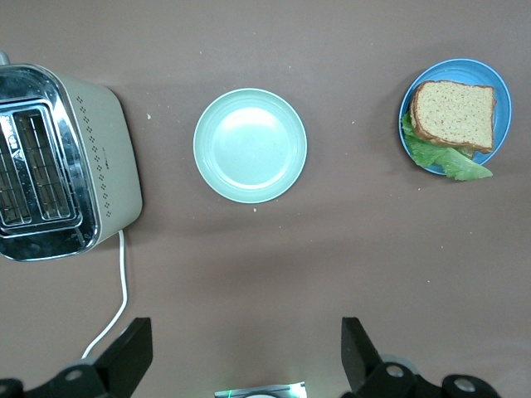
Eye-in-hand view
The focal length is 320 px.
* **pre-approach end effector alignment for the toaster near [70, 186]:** 245 mm left, then 61 mm up
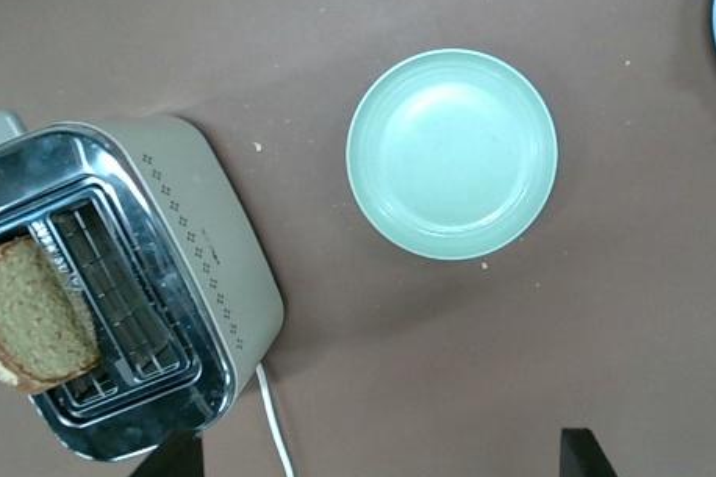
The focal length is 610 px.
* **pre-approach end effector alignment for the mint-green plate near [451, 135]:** 36 mm right, then 98 mm up
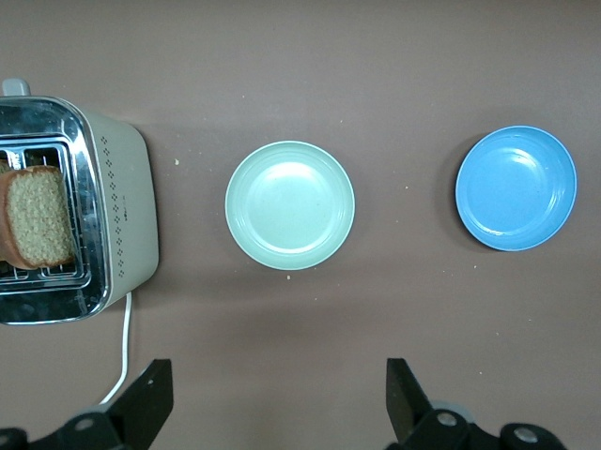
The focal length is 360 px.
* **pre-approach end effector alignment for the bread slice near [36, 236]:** 265 mm left, then 36 mm up
